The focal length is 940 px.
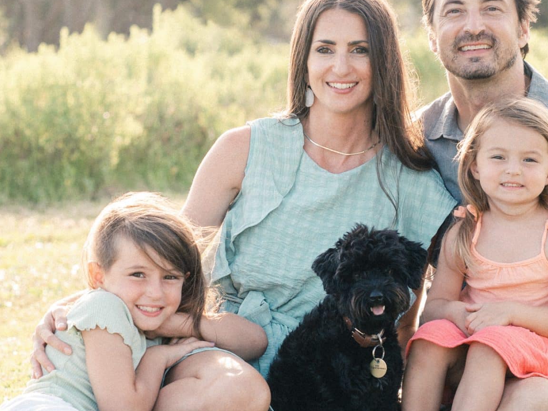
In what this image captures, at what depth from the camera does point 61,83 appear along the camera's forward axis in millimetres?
11505

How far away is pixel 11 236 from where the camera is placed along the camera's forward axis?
9.11 m

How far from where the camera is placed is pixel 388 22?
3.80 meters

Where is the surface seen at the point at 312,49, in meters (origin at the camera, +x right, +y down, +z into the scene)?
(0.16, -0.64, 3.83)

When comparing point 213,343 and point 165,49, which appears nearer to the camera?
point 213,343

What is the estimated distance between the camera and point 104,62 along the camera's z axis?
1249cm

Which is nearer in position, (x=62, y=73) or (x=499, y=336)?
(x=499, y=336)

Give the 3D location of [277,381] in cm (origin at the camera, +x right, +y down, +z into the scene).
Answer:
(1, 67, 353)

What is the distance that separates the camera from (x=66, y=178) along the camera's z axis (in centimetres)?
1133

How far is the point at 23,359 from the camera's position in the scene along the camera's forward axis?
5.49 m

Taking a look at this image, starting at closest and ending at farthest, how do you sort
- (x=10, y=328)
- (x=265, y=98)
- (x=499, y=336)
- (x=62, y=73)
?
1. (x=499, y=336)
2. (x=10, y=328)
3. (x=62, y=73)
4. (x=265, y=98)

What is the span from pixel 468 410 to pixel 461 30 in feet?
5.41

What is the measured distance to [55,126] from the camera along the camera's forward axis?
11.3m

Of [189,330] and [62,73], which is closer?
[189,330]

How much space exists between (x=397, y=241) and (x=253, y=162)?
0.90 meters

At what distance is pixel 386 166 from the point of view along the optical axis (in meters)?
3.92

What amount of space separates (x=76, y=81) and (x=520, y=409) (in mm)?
9163

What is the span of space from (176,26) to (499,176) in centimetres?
1532

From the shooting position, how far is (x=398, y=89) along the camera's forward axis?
3.84 metres

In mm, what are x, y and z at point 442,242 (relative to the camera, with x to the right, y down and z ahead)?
(677, 150, 3743)

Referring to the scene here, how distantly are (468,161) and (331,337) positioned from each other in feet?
3.04

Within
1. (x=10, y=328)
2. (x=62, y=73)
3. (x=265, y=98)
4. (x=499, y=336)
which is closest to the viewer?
(x=499, y=336)

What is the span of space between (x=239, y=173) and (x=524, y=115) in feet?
3.88
